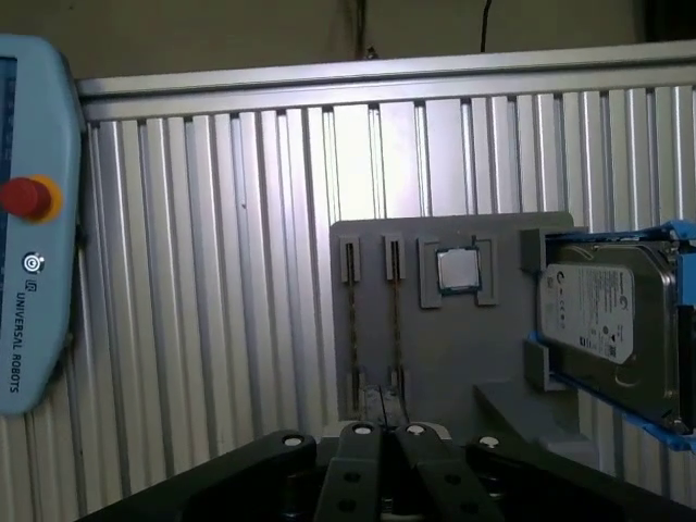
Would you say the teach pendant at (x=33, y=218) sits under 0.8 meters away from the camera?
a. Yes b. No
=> a
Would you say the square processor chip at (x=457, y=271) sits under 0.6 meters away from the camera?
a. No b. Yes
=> b
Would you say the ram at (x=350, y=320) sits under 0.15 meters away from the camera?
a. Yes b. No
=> b
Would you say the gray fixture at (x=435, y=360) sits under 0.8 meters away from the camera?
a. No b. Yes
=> b
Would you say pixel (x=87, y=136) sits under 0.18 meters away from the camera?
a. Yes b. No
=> b
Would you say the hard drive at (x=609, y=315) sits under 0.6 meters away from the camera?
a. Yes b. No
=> a
